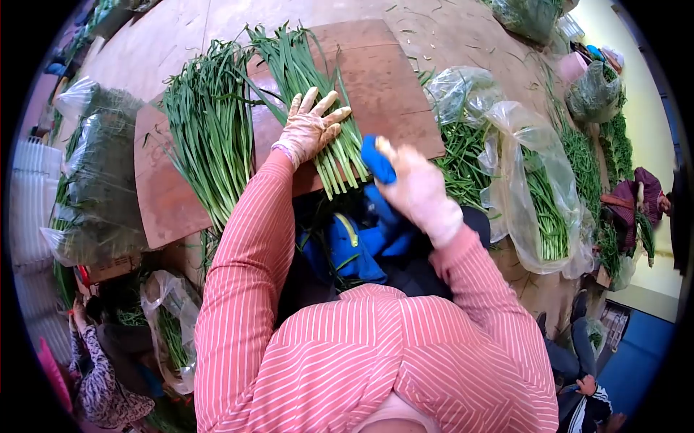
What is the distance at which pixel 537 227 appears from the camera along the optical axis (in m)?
0.561

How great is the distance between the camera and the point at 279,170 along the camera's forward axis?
330mm

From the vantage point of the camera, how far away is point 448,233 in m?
0.271

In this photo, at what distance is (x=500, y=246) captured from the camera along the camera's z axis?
84.3 cm

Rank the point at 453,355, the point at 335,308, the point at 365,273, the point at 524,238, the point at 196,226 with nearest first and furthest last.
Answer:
the point at 453,355, the point at 335,308, the point at 196,226, the point at 365,273, the point at 524,238

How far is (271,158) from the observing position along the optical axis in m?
0.344

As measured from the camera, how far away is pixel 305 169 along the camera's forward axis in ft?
1.412

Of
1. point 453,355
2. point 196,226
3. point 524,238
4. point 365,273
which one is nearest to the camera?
point 453,355

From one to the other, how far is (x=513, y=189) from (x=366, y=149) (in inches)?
22.40

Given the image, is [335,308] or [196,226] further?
[196,226]

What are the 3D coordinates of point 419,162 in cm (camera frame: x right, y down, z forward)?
(10.0, -8.3, 30.1)

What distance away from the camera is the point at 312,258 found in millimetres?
557

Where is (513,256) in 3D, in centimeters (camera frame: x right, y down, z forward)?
(77.8, 17.4, 83.6)

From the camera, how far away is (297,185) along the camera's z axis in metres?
0.437

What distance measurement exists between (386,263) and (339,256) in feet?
0.380

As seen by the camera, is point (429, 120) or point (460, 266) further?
point (429, 120)

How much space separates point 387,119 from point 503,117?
34.3cm

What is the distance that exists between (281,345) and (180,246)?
2.803ft

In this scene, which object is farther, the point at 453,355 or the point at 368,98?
the point at 368,98

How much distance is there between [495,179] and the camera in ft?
1.888

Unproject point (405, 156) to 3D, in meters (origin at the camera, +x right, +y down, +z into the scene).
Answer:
(0.081, -0.091, 0.306)

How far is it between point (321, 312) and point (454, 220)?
0.675 feet

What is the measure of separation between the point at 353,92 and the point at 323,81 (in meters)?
0.070
